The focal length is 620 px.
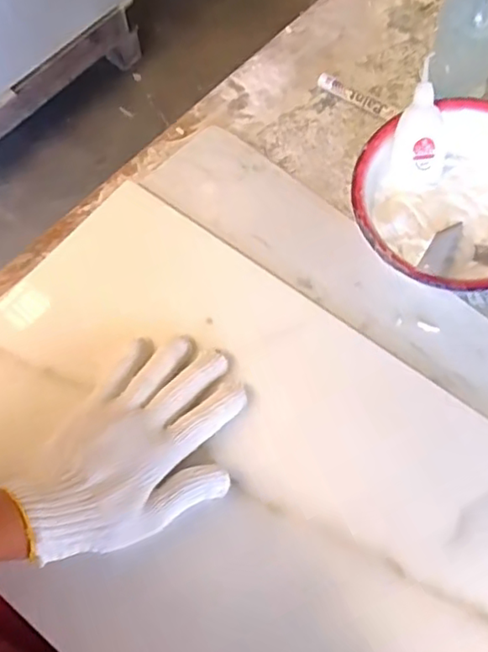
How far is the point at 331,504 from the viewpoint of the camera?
43.9 cm

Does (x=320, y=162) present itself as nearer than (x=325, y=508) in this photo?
No

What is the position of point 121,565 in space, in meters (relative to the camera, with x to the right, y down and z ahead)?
(-0.085, 0.166, 0.428)

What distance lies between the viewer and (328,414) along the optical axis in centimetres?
46.7

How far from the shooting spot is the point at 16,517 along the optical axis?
38.4 centimetres

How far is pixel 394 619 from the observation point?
15.96 inches

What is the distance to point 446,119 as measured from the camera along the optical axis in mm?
529

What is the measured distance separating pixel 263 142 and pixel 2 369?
12.41 inches

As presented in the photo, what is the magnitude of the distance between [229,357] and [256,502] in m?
0.109

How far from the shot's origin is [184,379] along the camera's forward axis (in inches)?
17.96

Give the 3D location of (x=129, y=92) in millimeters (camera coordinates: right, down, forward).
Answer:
(-302, -616, 1668)

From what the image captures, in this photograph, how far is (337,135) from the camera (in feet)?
1.945

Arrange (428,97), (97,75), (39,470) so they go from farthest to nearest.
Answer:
(97,75) → (428,97) → (39,470)

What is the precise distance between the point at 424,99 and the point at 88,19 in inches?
47.84

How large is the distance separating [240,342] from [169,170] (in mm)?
188

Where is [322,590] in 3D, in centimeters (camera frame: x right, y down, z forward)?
(5.4, 17.9, 41.8)

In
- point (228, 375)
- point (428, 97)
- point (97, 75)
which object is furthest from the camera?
point (97, 75)

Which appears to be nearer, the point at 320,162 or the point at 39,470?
the point at 39,470

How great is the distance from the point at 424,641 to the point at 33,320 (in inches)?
14.69

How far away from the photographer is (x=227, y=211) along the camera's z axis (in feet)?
1.764

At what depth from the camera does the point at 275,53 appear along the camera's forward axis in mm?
643

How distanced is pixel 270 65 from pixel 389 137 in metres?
0.178
